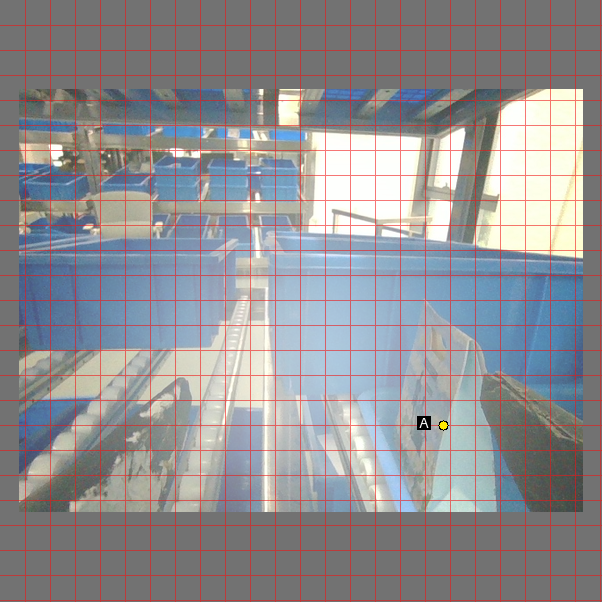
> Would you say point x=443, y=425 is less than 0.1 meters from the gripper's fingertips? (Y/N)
N
